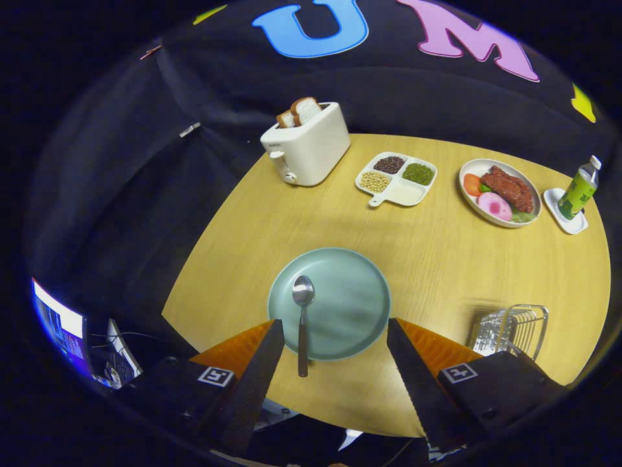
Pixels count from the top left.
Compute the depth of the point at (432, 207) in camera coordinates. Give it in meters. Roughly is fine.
0.37
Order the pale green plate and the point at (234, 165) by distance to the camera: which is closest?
pale green plate
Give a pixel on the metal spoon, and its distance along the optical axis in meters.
(302, 324), 0.30 m
